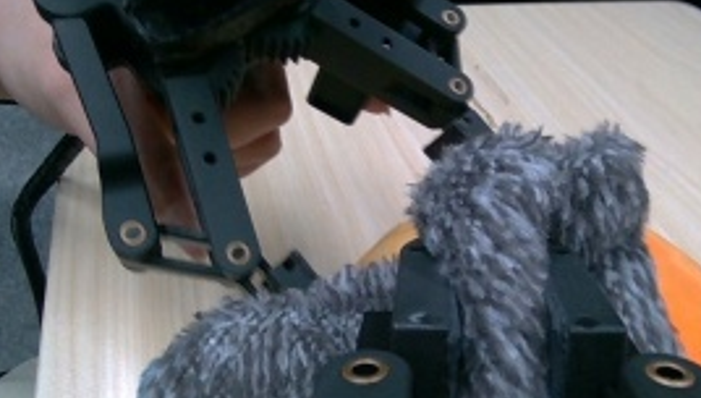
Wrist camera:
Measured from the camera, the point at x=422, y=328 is 70 millimeters away.
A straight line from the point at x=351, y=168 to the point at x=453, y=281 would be 262 millimeters long.
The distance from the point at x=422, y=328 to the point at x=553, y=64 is 444 millimeters.
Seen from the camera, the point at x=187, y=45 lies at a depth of 148 millimeters.
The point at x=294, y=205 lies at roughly 315 millimeters from the camera.
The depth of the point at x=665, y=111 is 415 millimeters.
